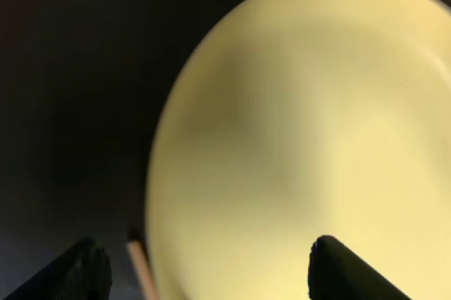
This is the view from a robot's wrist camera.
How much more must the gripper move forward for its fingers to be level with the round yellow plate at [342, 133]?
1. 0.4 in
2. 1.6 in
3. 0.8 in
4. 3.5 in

4

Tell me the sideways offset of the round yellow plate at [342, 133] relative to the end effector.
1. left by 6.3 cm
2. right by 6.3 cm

2

